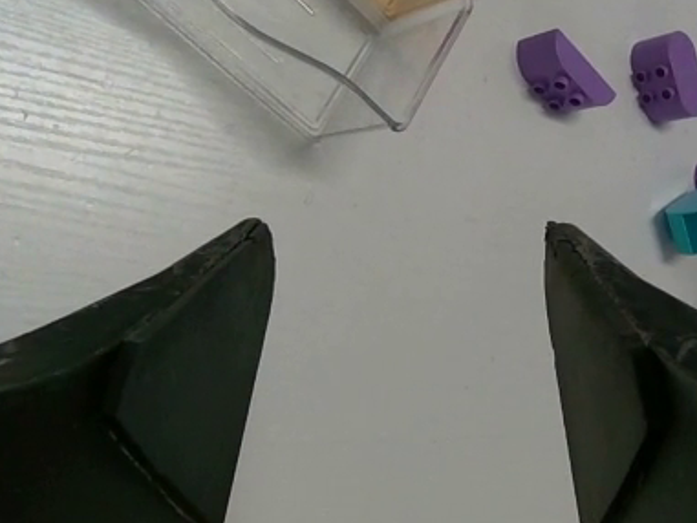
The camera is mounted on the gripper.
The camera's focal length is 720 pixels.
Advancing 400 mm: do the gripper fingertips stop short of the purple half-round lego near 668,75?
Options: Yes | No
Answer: No
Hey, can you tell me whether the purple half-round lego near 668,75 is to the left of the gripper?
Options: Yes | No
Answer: No
